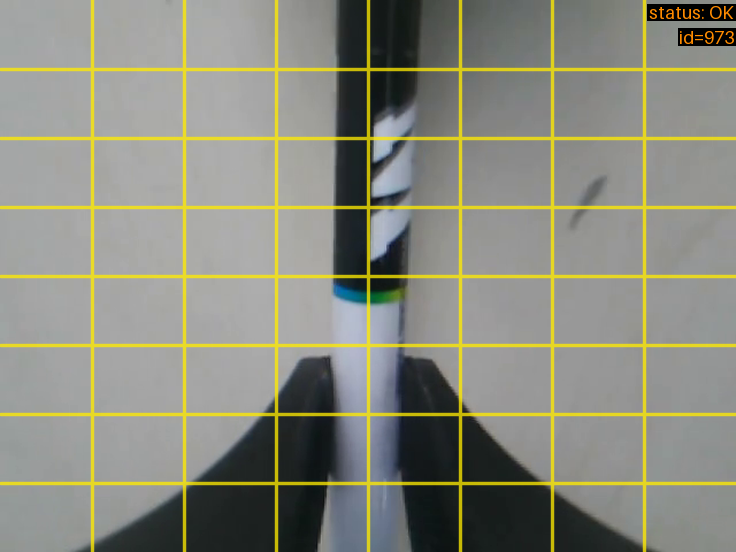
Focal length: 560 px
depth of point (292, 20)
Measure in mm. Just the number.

127

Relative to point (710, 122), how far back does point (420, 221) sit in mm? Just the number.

32

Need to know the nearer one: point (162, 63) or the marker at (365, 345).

marker at (365, 345)

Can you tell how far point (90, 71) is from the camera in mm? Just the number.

154

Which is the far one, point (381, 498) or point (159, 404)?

point (159, 404)

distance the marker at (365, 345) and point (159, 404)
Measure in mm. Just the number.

141

